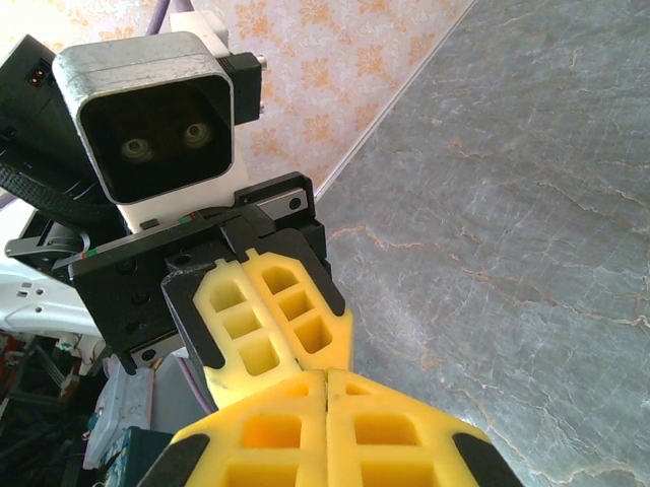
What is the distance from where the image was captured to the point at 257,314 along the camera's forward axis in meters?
0.13

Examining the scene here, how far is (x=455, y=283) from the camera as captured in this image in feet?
1.28

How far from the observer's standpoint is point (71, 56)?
0.349ft

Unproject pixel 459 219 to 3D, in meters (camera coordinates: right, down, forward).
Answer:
(0.138, -0.022, 0.420)

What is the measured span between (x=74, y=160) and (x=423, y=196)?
37.8cm

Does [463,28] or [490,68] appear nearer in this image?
[490,68]

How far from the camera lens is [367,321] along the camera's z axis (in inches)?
18.17

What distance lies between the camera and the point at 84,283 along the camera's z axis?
132mm

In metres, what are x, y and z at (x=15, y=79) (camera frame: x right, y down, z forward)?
(-0.124, -0.064, 0.156)

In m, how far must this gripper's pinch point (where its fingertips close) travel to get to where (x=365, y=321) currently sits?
0.38

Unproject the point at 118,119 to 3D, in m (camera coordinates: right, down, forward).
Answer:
(-0.058, -0.033, 0.108)

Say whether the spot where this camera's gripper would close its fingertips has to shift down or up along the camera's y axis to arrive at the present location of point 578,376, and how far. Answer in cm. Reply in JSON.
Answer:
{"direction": "down", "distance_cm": 6.2}

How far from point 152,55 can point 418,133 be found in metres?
0.47

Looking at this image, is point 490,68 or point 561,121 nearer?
point 561,121

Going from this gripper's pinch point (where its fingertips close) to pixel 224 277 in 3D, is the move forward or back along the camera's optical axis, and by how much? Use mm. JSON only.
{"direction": "forward", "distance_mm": 41}

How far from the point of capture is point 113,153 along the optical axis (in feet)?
0.38

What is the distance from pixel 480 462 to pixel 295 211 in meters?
0.14

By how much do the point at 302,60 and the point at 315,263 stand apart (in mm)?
574

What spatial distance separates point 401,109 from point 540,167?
26.9 cm

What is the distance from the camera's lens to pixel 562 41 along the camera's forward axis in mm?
414

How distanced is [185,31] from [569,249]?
0.32m

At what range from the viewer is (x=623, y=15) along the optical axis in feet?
1.22

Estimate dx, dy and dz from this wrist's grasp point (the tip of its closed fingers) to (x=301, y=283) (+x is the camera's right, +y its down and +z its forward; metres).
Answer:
(-0.010, -0.020, 0.045)

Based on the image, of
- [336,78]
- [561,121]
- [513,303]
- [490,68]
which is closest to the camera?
[513,303]

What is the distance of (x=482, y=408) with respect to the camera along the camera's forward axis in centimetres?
32.0

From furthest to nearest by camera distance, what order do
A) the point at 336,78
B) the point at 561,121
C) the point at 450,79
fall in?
the point at 336,78 → the point at 450,79 → the point at 561,121

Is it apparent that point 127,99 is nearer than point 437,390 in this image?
Yes
